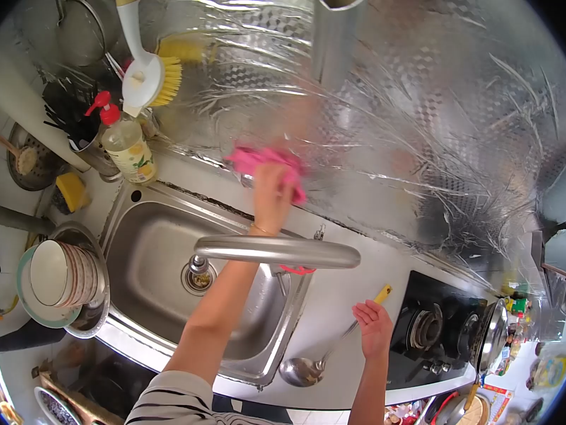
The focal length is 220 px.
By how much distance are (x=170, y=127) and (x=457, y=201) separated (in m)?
0.573

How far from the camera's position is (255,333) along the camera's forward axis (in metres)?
0.527

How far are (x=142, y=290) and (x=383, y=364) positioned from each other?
66.3 centimetres

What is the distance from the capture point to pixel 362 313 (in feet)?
1.460

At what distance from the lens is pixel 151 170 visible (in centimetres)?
42.1

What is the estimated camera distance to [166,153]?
1.559 ft

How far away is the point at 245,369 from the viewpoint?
0.426 metres

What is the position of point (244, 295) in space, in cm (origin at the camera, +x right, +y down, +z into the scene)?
(-6.8, 14.7, 36.3)

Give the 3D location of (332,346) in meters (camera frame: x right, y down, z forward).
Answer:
(0.134, 0.348, 0.480)

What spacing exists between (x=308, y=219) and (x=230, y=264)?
244mm

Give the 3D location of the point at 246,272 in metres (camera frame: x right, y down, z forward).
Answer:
(-0.065, 0.104, 0.370)

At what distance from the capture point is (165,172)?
19.05 inches

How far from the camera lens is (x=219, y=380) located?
1.277 feet

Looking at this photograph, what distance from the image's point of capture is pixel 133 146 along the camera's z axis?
328mm

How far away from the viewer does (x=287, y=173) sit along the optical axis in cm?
36.9

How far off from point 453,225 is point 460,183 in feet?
0.510
